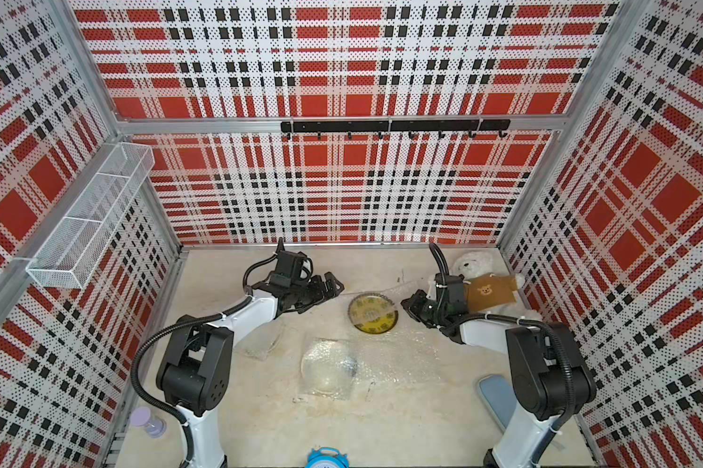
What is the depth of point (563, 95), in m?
0.88
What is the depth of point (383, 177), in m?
1.08
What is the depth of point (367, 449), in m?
0.81
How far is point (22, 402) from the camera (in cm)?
63.8
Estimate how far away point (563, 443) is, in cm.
81.1
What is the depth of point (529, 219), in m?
1.12
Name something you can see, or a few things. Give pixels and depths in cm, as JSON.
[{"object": "white wire mesh basket", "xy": [68, 259], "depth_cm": 69.4}, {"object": "black hook rail", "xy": [410, 127], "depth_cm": 90.4}]
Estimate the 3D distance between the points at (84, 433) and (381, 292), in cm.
84.9
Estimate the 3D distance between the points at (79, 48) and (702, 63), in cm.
122.8
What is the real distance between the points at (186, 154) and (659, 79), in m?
1.11
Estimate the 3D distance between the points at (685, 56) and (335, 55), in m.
0.67
